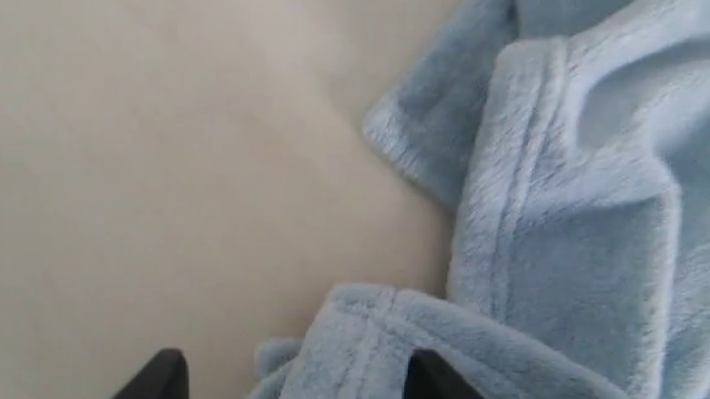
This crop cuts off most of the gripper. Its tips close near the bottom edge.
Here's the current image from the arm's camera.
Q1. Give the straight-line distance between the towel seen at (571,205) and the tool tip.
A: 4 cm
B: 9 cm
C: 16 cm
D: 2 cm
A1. C

